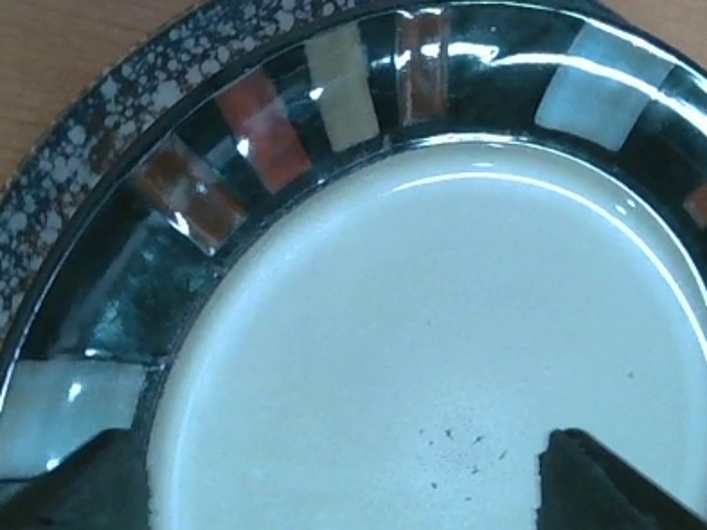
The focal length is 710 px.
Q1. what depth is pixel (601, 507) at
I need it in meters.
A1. The depth is 0.074 m.

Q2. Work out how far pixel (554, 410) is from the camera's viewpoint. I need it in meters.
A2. Close to 0.192 m.

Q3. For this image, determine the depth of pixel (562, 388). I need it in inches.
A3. 7.5 in, roughly.

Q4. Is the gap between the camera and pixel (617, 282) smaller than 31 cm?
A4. yes

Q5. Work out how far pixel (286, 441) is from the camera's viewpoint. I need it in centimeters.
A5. The camera is 16.6 cm from pixel (286, 441).

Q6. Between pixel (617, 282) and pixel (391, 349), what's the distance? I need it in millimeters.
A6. Somewhere around 66 mm.

